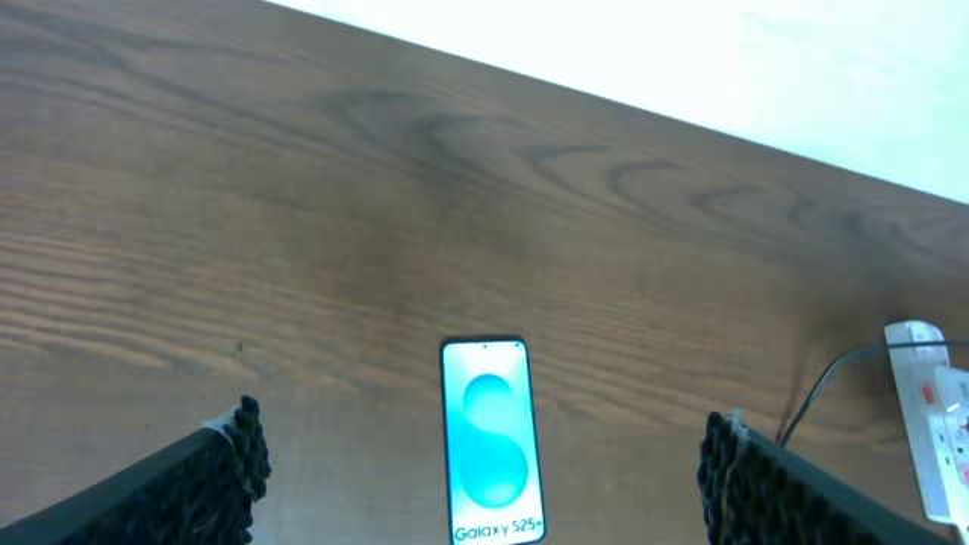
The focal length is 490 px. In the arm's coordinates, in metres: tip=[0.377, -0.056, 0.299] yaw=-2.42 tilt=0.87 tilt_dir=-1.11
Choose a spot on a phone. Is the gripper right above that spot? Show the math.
Phone: at (495, 504)
Spot straight below the gripper: (366, 460)
Error right in the picture: about 0.100 m
Error up in the picture: about -0.030 m
Picture right, in the arm's axes = (cos(yaw), sin(yaw)) = (cos(-2.42), sin(-2.42)) = (-0.751, -0.661)
Picture up, in the arm's axes = (-sin(yaw), cos(yaw)) = (0.661, -0.751)
Move = error right * picture right + error up * picture up = 0.100 * (-0.751, -0.661) + (-0.030) * (0.661, -0.751) = (-0.095, -0.044) m
Target = tip + move = (0.377, -0.056) + (-0.095, -0.044) = (0.282, -0.100) m
Length of the move = sqrt((-0.095)^2 + (-0.044)^2) = 0.105 m
Lined up (within 0.02 m)? 0.105 >= 0.02, so no
